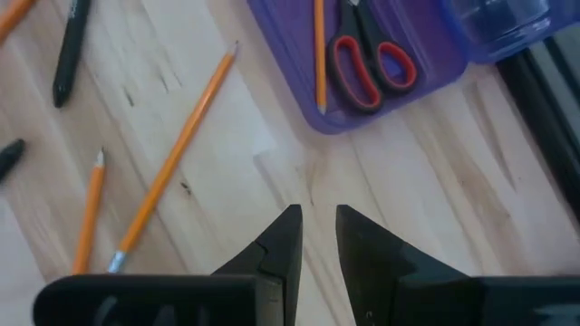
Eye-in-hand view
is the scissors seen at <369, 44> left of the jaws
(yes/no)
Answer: No
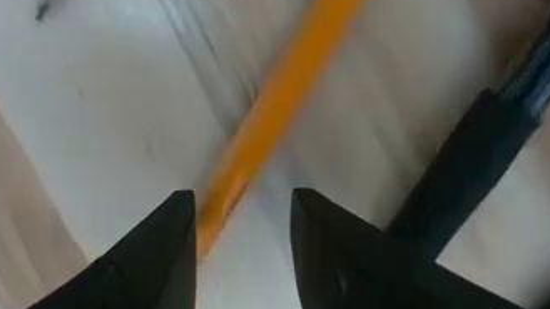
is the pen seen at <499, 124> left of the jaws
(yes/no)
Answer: No
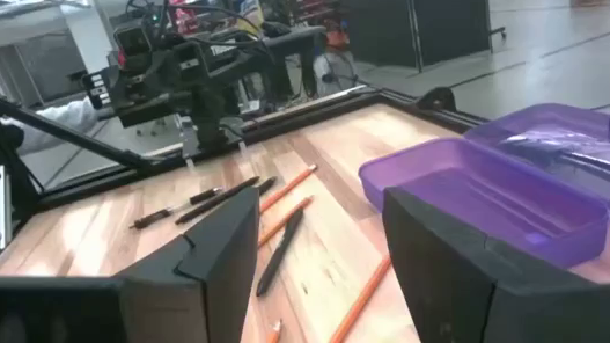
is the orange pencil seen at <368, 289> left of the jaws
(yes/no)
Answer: No
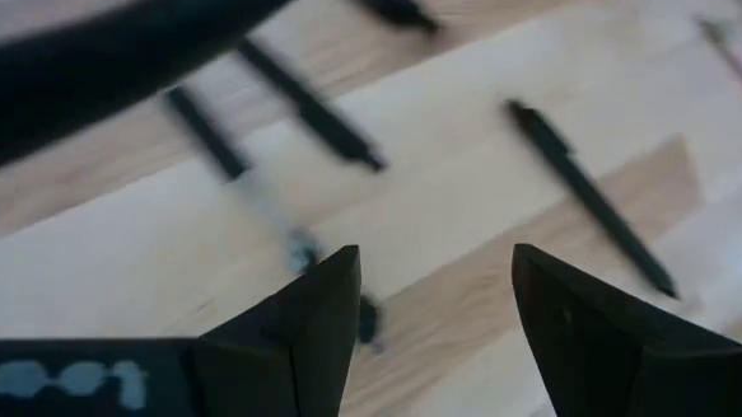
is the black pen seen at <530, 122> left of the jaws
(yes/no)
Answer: No
